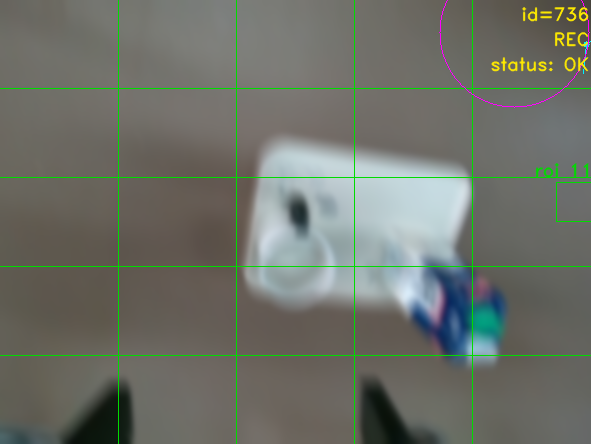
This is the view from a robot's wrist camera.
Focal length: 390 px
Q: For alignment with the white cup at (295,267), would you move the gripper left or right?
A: right
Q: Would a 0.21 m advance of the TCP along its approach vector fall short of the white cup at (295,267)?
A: yes
